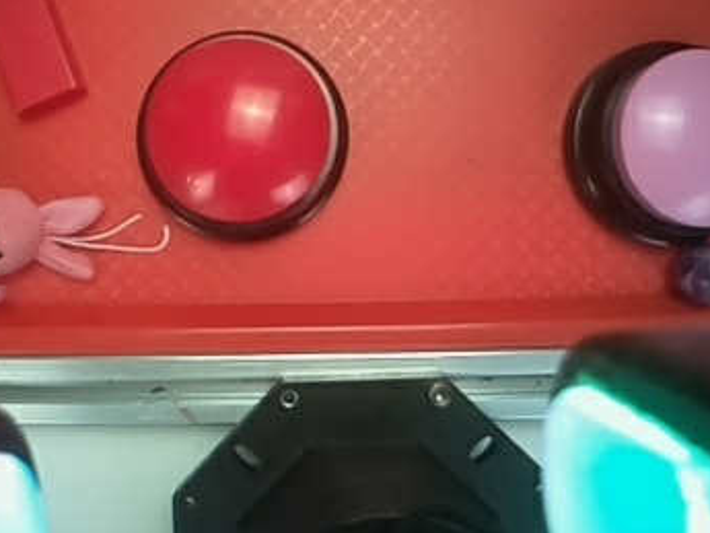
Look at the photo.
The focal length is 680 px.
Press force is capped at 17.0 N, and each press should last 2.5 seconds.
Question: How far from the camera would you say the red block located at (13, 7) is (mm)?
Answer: 264mm

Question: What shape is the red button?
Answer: The red button is round with a domed top.

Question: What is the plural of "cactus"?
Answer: The plural of "cactus" is "cacti" or "cactuses".

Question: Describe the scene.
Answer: A red tray holds a couple of large push buttons, a pink toy with thin white strings, and a red block at the corner. Something dark purple sits at the right edge. Dark gripper parts show along the bottom, in front of a metal rail.

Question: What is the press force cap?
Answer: The press force is capped at 17.0 N.

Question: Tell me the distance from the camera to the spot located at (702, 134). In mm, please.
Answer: 267mm

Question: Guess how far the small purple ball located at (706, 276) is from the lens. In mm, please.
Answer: 285mm

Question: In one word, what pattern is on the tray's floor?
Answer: Crosshatch

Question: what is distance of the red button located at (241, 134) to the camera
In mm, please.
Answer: 254mm

